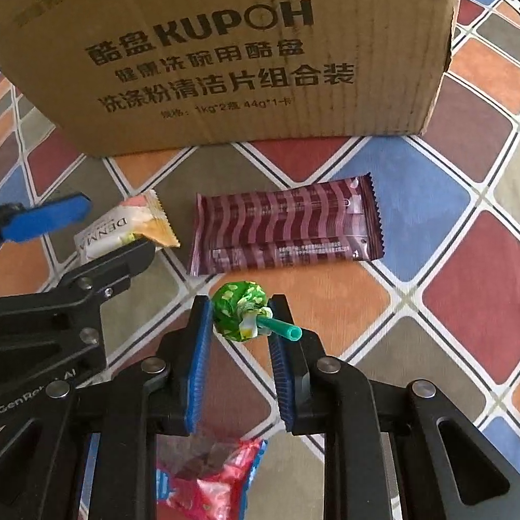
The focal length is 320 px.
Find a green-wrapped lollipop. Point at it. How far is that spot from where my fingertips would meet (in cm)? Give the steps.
Where the fingertips would meet: at (241, 306), depth ≈ 12.9 cm
Green-wrapped lollipop: at (241, 304), depth ≈ 11.2 cm
Forward = object depth - fingertip depth = 11.2 - 12.9 = -1.7 cm
Right of the fingertips ≈ 0.0 cm
Down from the fingertips ≈ -0.5 cm
Total distance = √(forward² + right² + down²) = √((-1.7)² + 0.0² + (-0.5)²) = 1.8 cm
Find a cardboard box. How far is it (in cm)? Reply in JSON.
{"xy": [259, 0], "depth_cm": 9.7}
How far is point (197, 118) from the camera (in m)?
0.169
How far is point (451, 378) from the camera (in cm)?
10.8
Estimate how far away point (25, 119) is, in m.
0.297
